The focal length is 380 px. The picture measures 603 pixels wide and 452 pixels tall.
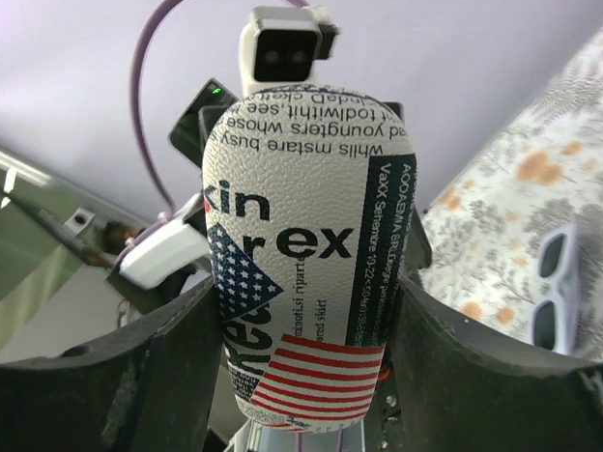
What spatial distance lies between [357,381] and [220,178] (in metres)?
0.084

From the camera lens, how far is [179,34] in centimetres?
62.9

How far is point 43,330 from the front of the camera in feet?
7.783

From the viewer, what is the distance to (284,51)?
249mm

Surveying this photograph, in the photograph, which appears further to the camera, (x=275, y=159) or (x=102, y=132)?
(x=102, y=132)

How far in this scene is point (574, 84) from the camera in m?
0.504

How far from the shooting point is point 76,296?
8.101 ft

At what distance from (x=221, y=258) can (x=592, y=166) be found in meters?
0.463

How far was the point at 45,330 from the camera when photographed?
2.369 meters

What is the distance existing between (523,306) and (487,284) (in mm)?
65

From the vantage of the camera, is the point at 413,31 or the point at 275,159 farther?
the point at 413,31

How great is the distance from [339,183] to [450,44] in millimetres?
628

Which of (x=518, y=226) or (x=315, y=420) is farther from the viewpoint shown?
(x=518, y=226)

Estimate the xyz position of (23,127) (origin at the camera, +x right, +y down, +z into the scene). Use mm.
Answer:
(-548, -195, 751)

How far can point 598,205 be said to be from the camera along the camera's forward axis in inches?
15.04

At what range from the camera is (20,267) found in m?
3.021

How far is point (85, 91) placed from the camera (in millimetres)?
699

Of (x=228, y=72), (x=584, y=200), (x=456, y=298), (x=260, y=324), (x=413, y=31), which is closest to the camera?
(x=260, y=324)

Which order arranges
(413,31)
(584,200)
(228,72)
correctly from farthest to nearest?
(228,72) → (413,31) → (584,200)

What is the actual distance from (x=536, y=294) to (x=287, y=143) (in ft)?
1.314

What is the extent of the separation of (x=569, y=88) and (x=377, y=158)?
56.2 cm

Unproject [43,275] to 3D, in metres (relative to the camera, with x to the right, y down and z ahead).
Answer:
(-2.030, 0.392, 2.983)

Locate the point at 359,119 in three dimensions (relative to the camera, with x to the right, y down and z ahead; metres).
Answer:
(0.015, -0.028, 0.098)
